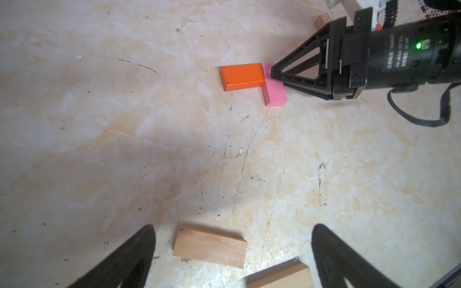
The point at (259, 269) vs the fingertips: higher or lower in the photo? Lower
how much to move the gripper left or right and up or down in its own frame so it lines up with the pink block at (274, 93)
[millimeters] Right: 60 mm, up: 42 mm
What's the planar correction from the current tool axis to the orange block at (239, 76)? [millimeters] Right: 9 mm, up: 63 mm
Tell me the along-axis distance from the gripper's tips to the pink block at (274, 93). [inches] About 6.9 in
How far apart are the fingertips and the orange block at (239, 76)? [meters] About 0.188 m
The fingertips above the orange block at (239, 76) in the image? No
